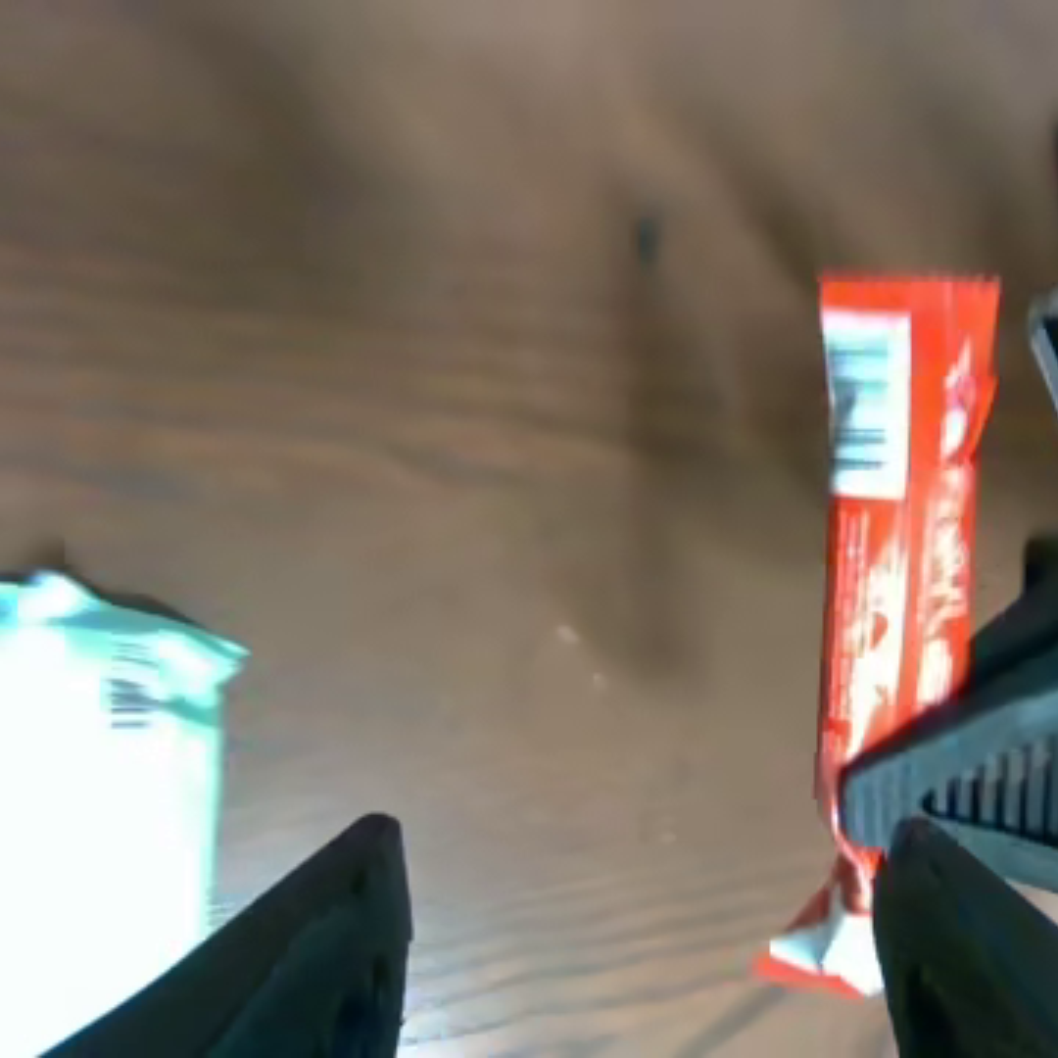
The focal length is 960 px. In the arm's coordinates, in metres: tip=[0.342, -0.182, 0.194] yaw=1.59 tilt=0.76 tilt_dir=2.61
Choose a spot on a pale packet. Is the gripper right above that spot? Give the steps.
Pale packet: at (27, 794)
Spot straight below the gripper: (316, 752)
Offset right in the image ≈ -0.069 m
Offset up in the image ≈ -0.008 m
Image right, in the arm's axes = (cos(yaw), sin(yaw)) = (cos(1.59), sin(1.59)) = (-0.019, 1.000)
Image up, in the arm's axes = (-sin(yaw), cos(yaw)) = (-1.000, -0.019)
Move = offset right × image right + offset up × image up = -0.069 × (-0.019, 1.000) + (-0.008) × (-1.000, -0.019) = (0.009, -0.069) m
Target = tip + move = (0.342, -0.182) + (0.009, -0.069) = (0.351, -0.251) m
Distance to move = √(0.009² + (-0.069)²) = 0.070 m
Lined up (within 0.02 m)? 0.070 ≥ 0.02, so no
